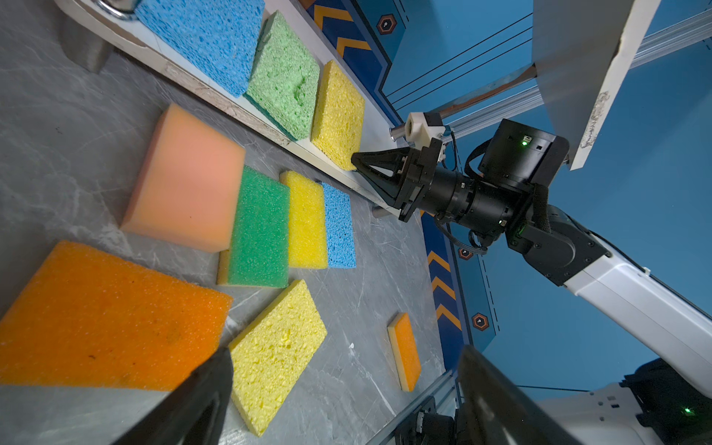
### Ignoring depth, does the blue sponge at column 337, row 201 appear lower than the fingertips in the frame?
no

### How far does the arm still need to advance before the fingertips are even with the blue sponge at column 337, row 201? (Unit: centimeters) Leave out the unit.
31.2

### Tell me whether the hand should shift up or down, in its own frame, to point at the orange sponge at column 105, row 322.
down

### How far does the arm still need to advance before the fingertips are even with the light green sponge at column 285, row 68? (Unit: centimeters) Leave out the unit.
23.1

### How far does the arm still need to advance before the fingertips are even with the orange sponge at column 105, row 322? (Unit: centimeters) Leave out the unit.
5.0

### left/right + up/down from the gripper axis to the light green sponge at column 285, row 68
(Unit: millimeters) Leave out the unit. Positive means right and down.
[-59, -101]

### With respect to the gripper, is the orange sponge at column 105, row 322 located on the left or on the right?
left

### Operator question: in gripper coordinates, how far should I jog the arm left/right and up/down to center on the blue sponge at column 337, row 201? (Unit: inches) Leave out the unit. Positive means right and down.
[-0.4, 2.8]

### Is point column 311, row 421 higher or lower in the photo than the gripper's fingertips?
lower

